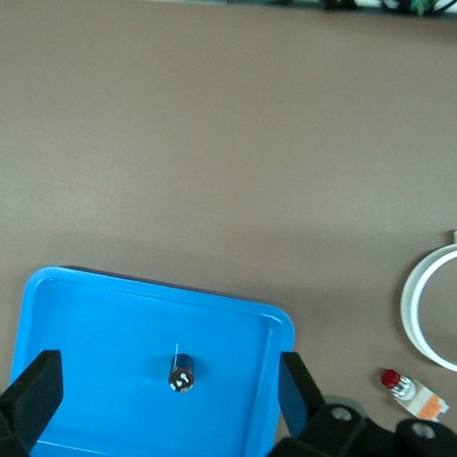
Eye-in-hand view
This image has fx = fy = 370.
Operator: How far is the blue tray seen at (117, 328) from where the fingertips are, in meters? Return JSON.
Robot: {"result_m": 0.33}
